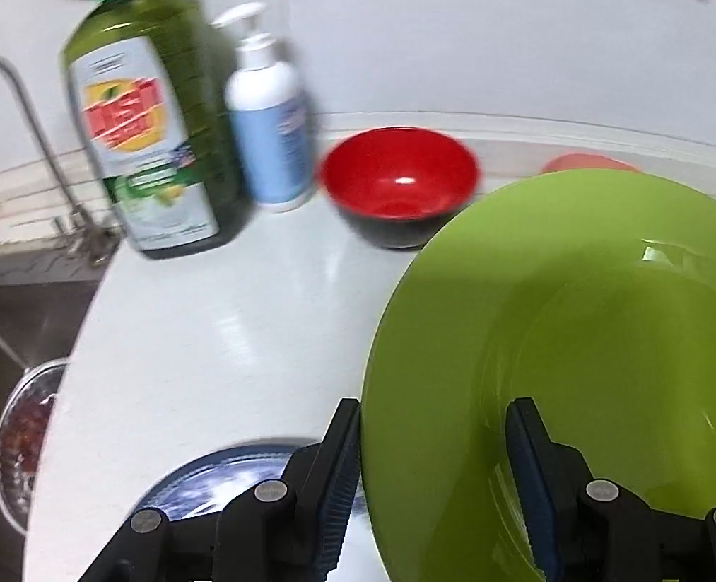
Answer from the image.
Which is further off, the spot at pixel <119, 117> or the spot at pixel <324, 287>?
the spot at pixel <324, 287>
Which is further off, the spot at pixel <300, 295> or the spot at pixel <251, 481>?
the spot at pixel <300, 295>
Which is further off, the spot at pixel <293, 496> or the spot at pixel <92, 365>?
the spot at pixel <92, 365>
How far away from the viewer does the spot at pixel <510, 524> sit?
roughly 10.2 cm
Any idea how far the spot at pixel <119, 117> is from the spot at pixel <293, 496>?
roughly 28.2 cm
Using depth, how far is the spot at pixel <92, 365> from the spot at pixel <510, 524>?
roughly 32.4 cm
